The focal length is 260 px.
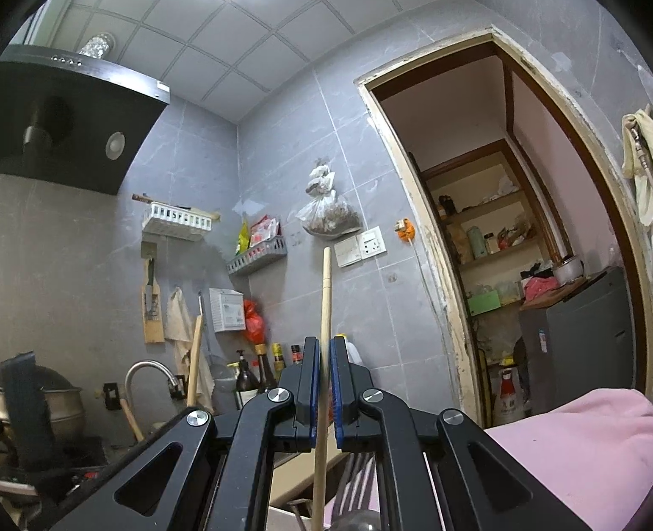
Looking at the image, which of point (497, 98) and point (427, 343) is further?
point (497, 98)

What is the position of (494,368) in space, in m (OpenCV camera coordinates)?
(1.192, 0.708, 1.452)

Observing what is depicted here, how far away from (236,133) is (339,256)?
110.0cm

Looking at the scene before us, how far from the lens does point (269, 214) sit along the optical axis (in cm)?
109.7

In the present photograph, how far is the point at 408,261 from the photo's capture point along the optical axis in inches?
29.37

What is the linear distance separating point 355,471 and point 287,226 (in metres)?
0.87

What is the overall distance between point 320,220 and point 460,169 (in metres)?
1.66

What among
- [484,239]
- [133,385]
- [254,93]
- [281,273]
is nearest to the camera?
[133,385]

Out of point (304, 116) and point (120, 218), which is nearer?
point (120, 218)

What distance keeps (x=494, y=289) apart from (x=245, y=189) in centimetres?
178.6

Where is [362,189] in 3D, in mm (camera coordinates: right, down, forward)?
(124, -260, 859)

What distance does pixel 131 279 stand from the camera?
668 mm

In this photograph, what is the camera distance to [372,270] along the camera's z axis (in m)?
0.80

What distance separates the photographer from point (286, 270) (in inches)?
39.31

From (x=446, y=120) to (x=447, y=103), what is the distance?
0.21m

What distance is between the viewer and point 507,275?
5.246ft

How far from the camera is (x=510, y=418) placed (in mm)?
1070

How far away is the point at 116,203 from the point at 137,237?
6.23 inches

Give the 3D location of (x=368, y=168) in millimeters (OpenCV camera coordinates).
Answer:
(147, -338, 856)

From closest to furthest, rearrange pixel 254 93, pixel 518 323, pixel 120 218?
pixel 120 218 → pixel 254 93 → pixel 518 323

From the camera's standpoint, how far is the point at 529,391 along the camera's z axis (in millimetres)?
1064

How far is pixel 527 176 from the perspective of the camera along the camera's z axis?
1443 millimetres

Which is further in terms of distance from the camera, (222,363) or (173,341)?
(222,363)
